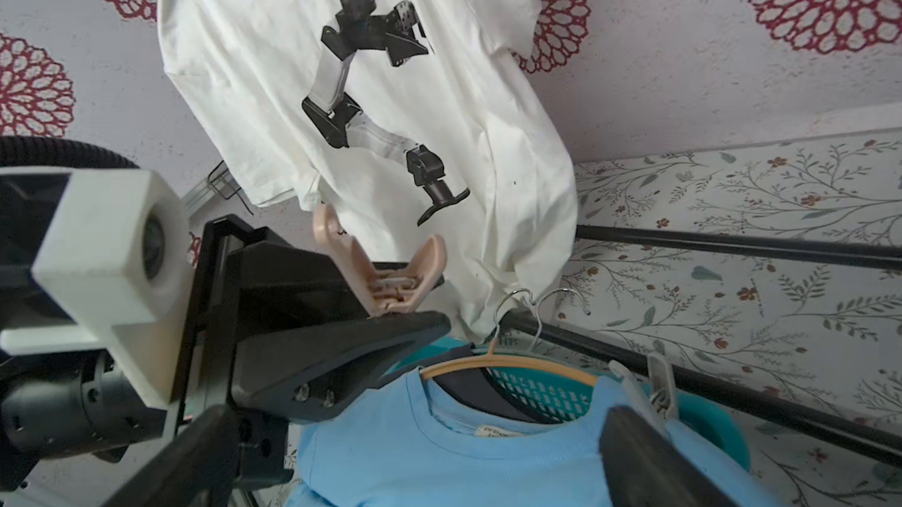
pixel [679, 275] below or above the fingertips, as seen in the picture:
above
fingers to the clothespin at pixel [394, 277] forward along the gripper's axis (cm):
7
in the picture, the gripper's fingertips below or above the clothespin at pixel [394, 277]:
below
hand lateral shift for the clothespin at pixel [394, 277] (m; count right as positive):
-0.01
